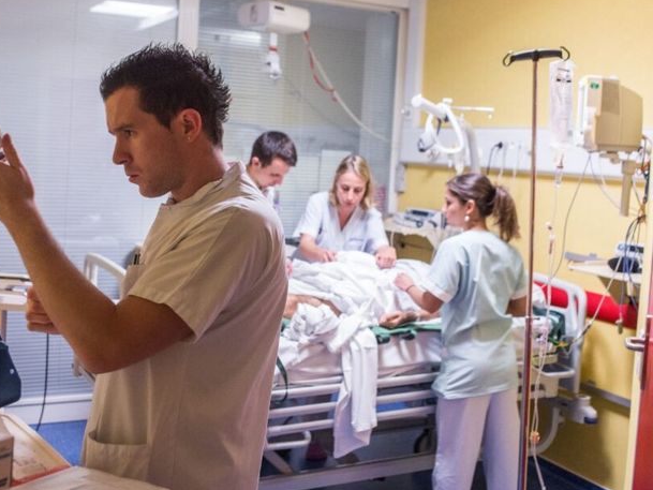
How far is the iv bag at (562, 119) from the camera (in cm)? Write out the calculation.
Opposite edges: (561, 59), (561, 167)
Actual span ≈ 38.2 cm
Apparent span = 167 - 59 = 108 px
Focal length ≈ 810 px
Distance = focal length * actual span / apparent span = 810 * 38.2 / 108 = 286.5 cm
